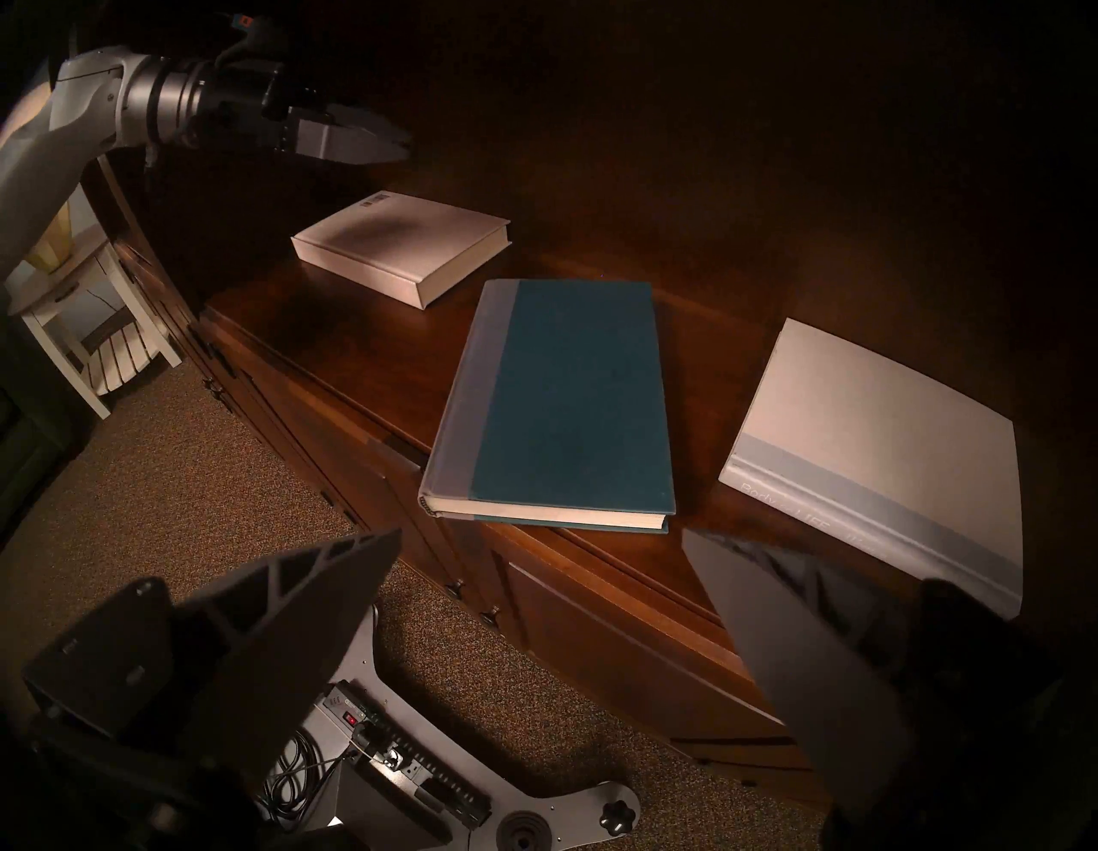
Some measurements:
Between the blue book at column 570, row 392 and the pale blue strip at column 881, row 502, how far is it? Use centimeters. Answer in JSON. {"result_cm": 22.8}
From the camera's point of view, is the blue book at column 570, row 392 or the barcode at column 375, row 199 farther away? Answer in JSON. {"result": "barcode"}
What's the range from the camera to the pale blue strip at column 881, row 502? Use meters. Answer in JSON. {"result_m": 0.252}
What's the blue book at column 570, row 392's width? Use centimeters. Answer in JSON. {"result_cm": 15.9}
